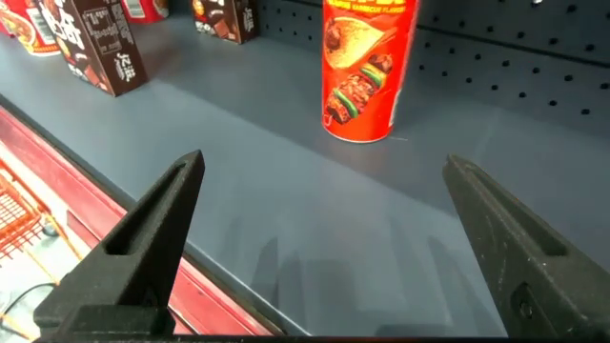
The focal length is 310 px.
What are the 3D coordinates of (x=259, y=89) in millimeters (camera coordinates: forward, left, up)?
(372, 51, 95)

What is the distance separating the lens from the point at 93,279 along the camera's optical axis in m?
0.070

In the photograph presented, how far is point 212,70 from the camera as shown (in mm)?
405

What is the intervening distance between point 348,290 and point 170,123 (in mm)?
243

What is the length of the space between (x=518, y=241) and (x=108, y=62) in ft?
1.287

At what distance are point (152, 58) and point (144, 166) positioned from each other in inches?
8.71

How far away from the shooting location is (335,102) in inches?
11.16

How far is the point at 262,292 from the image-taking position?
0.646ft

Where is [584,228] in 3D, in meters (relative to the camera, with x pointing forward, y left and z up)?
(0.232, -0.207, -0.043)

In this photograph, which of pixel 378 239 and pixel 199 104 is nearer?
pixel 378 239

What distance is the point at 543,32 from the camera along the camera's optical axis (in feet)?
1.018

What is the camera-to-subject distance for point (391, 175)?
267 mm

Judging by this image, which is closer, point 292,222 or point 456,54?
point 292,222

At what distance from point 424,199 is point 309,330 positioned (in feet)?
0.440

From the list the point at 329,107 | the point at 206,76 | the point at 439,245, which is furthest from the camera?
the point at 206,76

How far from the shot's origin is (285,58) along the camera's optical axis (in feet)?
1.400

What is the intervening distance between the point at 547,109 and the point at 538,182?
0.410 feet

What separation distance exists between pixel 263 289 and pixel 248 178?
9.9cm

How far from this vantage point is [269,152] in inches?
11.42

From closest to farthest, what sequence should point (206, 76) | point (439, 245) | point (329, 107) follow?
point (439, 245), point (329, 107), point (206, 76)

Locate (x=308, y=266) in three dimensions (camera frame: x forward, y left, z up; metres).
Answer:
(0.210, -0.003, -0.064)

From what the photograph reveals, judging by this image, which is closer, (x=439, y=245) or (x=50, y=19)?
(x=439, y=245)

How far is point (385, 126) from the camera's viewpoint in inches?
11.52
